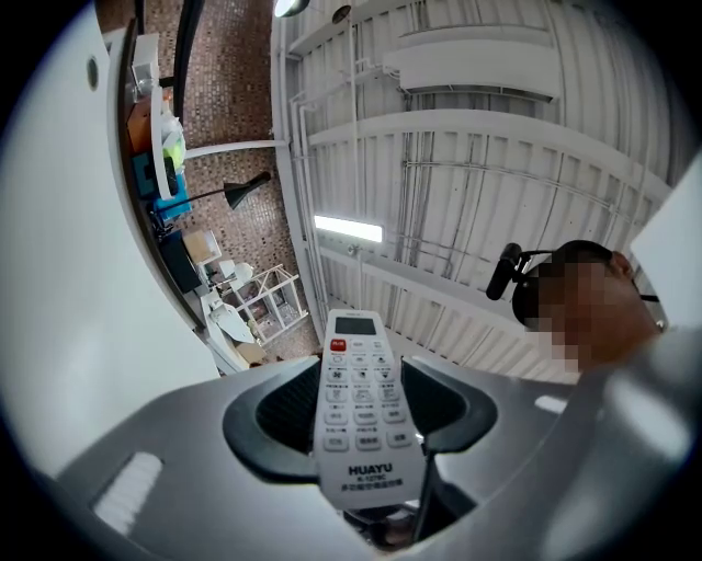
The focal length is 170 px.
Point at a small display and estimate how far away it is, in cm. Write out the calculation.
Location: (354, 328)
Opposite edges: (336, 326), (374, 326)
Size in pixels = 374 - 336 = 38 px
Physical size ~ 3.0 cm
Depth = focal length * physical size / size in pixels = 170 * 3.0 / 38 = 13.4 cm
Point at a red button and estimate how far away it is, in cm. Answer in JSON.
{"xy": [337, 345], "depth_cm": 11.2}
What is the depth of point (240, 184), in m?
0.604
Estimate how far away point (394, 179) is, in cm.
194.5
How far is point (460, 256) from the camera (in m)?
1.878
